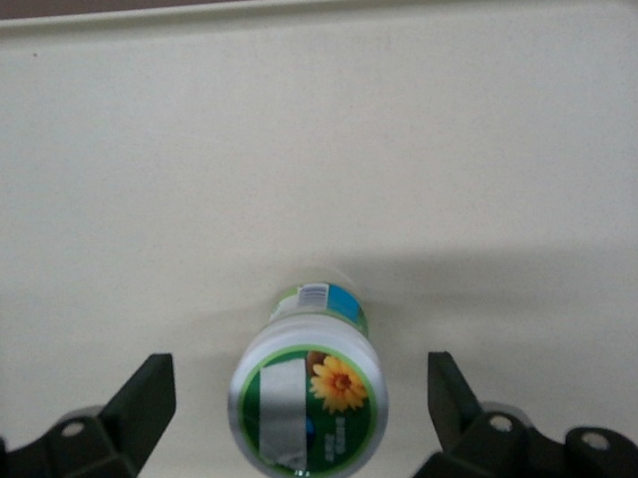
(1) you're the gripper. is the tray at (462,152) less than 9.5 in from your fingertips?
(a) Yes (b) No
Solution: a
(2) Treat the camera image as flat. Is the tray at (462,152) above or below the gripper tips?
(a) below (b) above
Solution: b
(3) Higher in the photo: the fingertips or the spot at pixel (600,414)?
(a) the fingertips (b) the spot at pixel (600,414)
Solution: a
